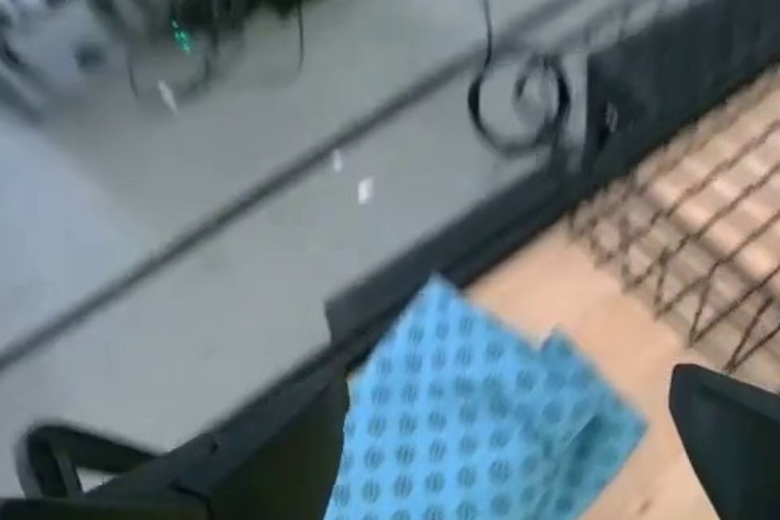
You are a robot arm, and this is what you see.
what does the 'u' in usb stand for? universal
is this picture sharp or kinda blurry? pretty blurry
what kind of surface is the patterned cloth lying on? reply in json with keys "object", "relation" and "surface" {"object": "patterned cloth", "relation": "on", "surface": "light wooden surface"}
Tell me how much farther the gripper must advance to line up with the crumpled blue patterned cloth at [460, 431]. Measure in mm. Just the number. 107
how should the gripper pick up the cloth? pinch a raised fold gently
